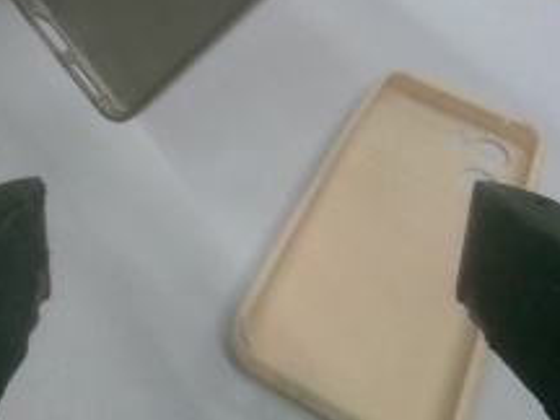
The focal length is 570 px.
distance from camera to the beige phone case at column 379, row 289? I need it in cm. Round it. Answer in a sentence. Along the camera's viewing axis, the beige phone case at column 379, row 289 is 23 cm out.
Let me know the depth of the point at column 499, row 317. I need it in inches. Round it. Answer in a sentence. In this image, the depth of the point at column 499, row 317 is roughly 4 in.
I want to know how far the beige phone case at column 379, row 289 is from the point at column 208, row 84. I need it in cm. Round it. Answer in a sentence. The segment joining the beige phone case at column 379, row 289 and the point at column 208, row 84 has a length of 12 cm.
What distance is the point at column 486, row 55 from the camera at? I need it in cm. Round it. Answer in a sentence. In camera coordinates, the point at column 486, row 55 has a depth of 32 cm.
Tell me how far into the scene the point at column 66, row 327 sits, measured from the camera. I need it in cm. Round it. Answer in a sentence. Along the camera's viewing axis, the point at column 66, row 327 is 19 cm out.
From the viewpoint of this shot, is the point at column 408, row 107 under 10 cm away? no
